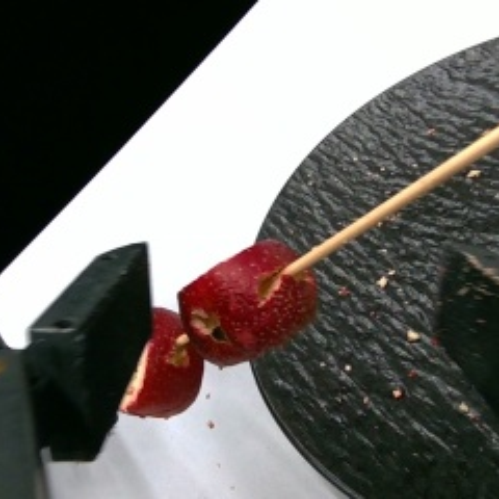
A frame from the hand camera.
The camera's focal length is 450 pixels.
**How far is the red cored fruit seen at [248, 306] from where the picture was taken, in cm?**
10.4 cm

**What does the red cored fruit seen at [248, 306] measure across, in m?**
0.032 m

